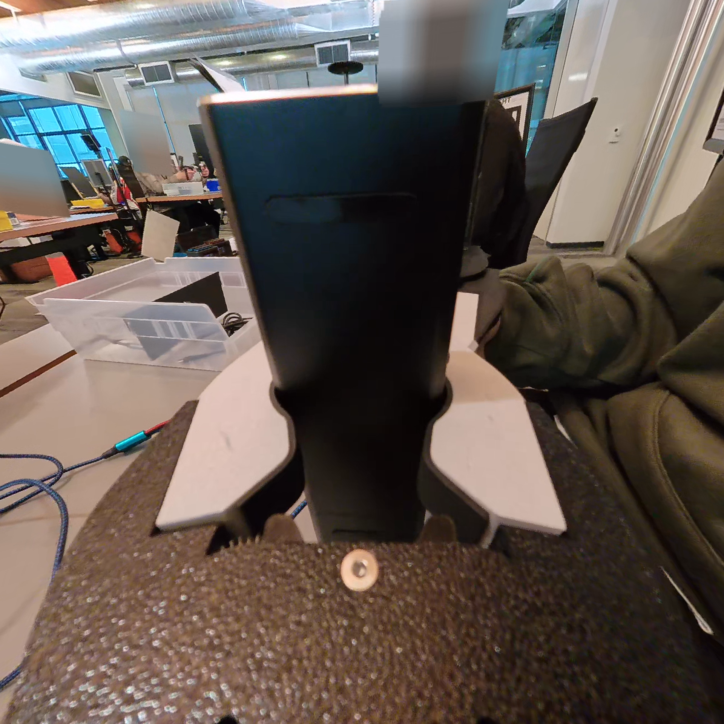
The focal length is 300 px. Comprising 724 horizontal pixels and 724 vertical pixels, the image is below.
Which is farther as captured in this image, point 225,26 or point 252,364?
point 225,26

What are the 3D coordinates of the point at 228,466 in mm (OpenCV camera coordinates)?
(-31, 24, 70)

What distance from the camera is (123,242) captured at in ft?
14.610

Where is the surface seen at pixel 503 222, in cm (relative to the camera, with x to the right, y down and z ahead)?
(44.3, -43.6, 95.0)

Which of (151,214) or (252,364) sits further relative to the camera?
(151,214)

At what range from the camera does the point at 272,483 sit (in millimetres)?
68

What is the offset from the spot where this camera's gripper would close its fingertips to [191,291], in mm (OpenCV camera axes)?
(-275, -104, 348)

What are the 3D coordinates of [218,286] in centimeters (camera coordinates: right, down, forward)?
(-25.9, -13.5, 54.7)

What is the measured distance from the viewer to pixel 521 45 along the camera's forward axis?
4269 mm

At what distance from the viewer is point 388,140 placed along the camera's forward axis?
0.053 m

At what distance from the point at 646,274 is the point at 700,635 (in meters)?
0.260

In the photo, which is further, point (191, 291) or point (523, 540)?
point (191, 291)

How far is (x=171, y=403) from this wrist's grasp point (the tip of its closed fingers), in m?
0.318

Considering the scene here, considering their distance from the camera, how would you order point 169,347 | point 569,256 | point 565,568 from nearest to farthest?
point 565,568, point 169,347, point 569,256

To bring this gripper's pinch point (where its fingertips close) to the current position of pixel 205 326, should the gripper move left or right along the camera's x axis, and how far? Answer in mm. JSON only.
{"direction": "left", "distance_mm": 186}

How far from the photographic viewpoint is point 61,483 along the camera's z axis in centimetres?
27.0

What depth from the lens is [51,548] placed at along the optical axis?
221 millimetres

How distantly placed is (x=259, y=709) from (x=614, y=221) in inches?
182.45

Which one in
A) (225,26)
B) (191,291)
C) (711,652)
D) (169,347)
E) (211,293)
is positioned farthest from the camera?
(225,26)

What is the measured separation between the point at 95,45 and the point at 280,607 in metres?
7.971

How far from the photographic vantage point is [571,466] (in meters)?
0.071

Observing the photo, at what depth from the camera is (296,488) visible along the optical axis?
0.252ft

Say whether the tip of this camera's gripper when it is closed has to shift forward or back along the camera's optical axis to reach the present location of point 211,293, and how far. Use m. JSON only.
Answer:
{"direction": "forward", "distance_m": 0.391}

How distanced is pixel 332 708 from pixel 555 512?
50mm

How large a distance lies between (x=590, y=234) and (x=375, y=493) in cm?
450.9

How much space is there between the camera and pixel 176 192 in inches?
117.28

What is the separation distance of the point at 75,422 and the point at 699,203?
62.1 centimetres
